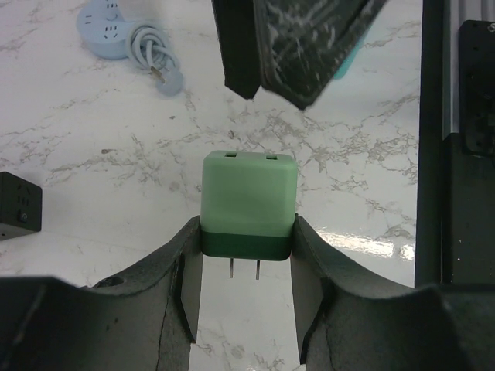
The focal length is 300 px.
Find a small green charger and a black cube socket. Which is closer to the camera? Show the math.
Small green charger: pixel (250, 188), depth ≈ 12.3 cm
Black cube socket: pixel (21, 197), depth ≈ 33.5 cm
Depths: 12.3 < 33.5
Answer: small green charger
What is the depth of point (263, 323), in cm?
31.1
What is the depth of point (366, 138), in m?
0.371
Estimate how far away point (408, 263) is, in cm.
32.1
